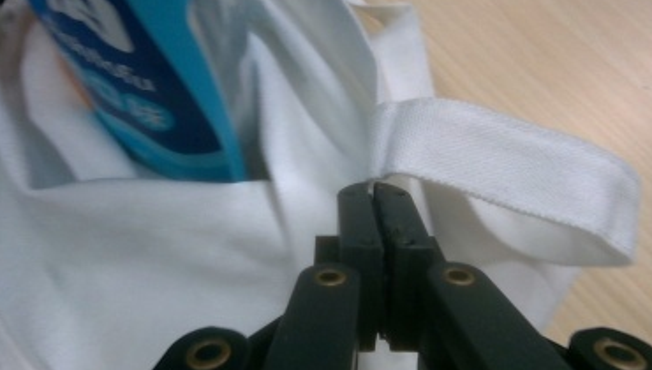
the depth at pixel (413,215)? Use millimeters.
about 90 millimeters
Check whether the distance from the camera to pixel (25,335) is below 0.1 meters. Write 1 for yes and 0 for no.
0
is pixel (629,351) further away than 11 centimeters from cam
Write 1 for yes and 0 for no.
0
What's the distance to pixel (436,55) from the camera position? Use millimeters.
about 272 millimeters
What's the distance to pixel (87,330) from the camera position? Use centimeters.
about 16.6 centimeters
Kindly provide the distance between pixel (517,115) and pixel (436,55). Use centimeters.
about 7.0 centimeters
